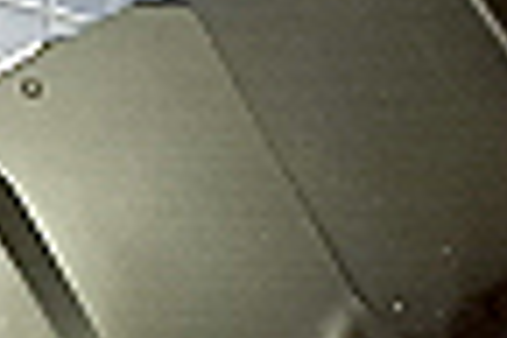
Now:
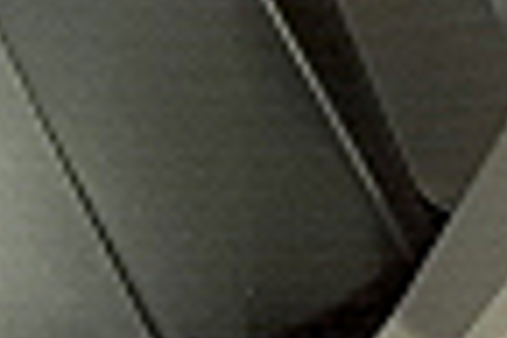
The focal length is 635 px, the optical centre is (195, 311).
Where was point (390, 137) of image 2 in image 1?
out of view
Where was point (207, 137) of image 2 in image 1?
[396, 104]
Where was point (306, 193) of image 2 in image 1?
[501, 149]
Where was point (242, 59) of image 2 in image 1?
[427, 23]
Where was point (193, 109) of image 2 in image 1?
[380, 78]
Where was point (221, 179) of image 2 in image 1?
[412, 144]
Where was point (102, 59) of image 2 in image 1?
[290, 43]
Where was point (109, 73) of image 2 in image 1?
[298, 55]
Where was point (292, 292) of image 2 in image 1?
[491, 249]
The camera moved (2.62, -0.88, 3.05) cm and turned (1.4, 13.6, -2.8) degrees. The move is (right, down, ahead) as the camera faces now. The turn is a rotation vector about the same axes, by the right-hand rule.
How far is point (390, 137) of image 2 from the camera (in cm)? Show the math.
In image 1: out of view, so can't triangulate
Depth by eye ≈ 39.6 cm
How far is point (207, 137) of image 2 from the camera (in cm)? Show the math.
In image 1: (396, 104)
Lens distortion: small
With the camera's turn undone = (396, 104) rotated by (-1.4, -13.6, 2.8) degrees = (247, 136)
Disparity in x = 247 − 207 = 40 px
Pixels from centre = 247 − 195 = 52 px
Depth = (focal length × move right − pixels from centre × move ahead) ÷ disparity = (635 × 2.62 − 52 × 3.05) ÷ 40 = (1663.7 − 158.6) ÷ 40 = 1505.1 ÷ 40 = 37.6 cm
